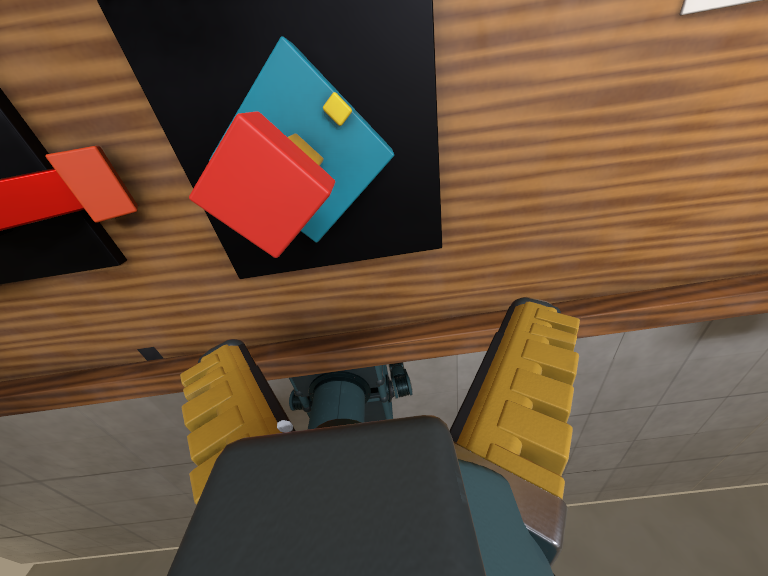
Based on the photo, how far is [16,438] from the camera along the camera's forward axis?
182.6cm

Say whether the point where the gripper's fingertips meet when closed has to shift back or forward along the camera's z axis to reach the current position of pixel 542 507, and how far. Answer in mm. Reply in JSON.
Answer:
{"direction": "back", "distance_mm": 71}

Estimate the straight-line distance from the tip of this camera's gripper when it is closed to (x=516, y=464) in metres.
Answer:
0.072

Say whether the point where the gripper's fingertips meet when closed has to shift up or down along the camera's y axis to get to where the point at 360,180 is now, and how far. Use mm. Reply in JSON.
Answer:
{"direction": "up", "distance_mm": 119}

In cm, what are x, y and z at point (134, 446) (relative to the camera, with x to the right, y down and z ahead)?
(-169.2, 107.5, 193.4)

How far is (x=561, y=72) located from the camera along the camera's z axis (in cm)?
24.9

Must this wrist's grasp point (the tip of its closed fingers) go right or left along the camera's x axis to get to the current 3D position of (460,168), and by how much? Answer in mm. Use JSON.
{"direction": "right", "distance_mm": 80}

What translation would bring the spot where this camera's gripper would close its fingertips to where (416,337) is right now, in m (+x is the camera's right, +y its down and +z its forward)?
(0.045, 0.040, 0.248)

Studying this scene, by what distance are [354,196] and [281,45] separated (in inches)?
4.45

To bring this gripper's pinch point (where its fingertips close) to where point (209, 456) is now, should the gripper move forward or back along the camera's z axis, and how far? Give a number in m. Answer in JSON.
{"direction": "back", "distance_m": 0.047}

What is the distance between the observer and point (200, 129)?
249mm

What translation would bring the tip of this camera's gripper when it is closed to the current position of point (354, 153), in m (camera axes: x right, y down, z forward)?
(-0.022, -0.137, 0.109)

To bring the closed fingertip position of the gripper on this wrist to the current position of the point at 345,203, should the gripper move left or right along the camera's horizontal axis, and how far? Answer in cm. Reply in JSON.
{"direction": "left", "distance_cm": 3.3}

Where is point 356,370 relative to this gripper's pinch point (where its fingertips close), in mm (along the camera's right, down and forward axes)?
(-82, 226, 741)

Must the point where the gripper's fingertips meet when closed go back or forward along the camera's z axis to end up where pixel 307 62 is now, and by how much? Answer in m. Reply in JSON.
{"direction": "forward", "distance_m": 0.076}

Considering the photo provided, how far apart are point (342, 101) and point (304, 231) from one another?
11.4 centimetres

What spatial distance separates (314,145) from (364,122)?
44 millimetres

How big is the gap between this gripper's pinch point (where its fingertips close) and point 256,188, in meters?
0.098

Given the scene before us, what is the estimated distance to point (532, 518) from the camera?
0.183 feet

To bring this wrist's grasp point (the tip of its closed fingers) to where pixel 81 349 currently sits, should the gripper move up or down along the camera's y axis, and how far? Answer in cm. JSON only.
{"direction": "down", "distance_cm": 6.1}
